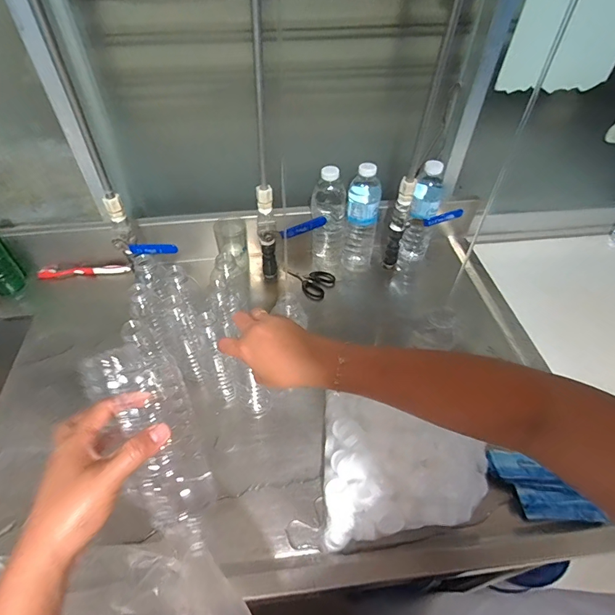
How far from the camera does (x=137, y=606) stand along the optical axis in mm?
326

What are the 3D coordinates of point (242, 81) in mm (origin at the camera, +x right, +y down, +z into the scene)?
(-141, -482, 833)

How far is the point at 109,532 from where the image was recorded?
51.8cm

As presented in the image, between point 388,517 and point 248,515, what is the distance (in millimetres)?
186

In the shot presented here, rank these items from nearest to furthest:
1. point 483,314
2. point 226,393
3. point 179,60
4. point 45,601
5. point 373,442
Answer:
point 45,601 < point 373,442 < point 226,393 < point 483,314 < point 179,60

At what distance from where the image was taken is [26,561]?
23.6 centimetres

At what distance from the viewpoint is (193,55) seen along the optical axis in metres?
0.80

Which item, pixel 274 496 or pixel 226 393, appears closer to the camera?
pixel 274 496

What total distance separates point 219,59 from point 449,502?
0.89 meters

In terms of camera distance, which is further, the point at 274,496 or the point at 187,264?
the point at 187,264

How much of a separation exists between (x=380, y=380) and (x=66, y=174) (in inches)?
30.67

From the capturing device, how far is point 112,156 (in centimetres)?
75.4

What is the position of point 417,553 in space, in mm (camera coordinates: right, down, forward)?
(135, 303, 492)

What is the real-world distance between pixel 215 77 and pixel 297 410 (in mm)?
711

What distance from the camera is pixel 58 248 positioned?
2.539 feet

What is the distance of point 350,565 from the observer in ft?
1.58

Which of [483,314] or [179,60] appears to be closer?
[483,314]

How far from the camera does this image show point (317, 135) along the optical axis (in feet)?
3.20

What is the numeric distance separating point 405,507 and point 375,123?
2.809 feet

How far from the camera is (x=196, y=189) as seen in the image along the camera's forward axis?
960 millimetres

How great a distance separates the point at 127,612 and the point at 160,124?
2.915 feet

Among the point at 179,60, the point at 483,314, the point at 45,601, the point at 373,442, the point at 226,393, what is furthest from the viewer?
the point at 179,60

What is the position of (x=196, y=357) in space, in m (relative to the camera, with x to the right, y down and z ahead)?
(-0.175, 0.078, 0.610)
